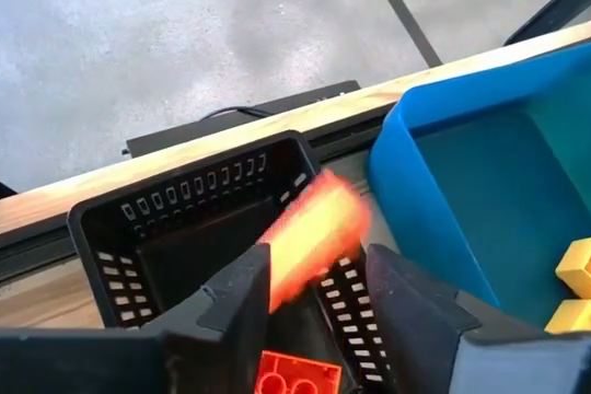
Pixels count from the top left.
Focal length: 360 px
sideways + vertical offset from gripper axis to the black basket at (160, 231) left: 8.3 cm and down: 2.7 cm
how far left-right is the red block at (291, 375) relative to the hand left: 1.1 cm
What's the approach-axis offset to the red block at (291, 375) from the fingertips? 3.7 cm
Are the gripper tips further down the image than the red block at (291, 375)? no
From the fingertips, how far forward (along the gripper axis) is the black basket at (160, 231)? 8.1 cm
